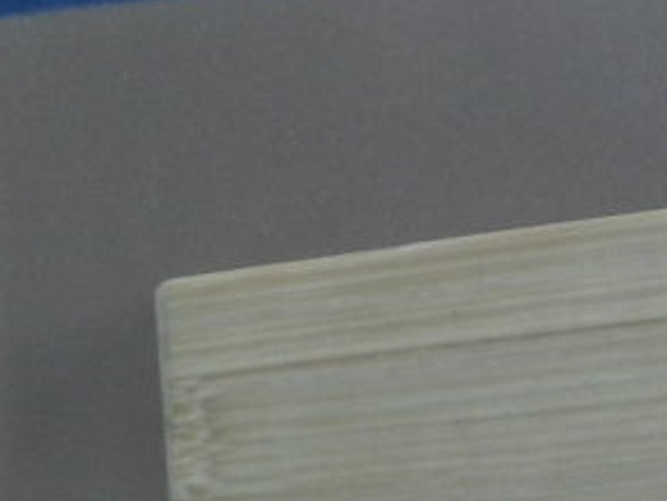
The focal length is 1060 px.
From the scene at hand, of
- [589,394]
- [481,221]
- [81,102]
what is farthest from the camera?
[81,102]

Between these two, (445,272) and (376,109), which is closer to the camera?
(445,272)

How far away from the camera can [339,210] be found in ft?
0.73

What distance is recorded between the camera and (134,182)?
0.23 m

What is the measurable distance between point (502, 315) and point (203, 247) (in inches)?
2.69

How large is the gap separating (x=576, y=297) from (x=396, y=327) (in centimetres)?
3.4

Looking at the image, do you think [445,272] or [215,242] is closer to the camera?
[445,272]

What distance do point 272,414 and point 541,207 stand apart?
0.07 m

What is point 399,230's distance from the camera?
21.8 centimetres

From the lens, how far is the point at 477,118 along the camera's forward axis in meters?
0.22

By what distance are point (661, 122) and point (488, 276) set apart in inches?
1.93

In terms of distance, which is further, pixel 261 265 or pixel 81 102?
pixel 81 102

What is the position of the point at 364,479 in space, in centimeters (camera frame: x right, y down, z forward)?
(0.6, 4.2, 19.8)

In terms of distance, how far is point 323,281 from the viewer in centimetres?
20.5

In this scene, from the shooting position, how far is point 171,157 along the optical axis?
0.23 metres

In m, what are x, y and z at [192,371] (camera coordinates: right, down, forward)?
(-0.027, 0.023, 0.209)

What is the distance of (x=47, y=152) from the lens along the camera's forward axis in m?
0.24

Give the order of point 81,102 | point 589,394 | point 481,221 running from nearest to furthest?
1. point 589,394
2. point 481,221
3. point 81,102

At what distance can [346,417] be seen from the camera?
0.657ft

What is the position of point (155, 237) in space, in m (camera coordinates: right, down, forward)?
(-0.037, -0.003, 0.232)

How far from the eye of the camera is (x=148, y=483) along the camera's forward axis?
0.746 feet
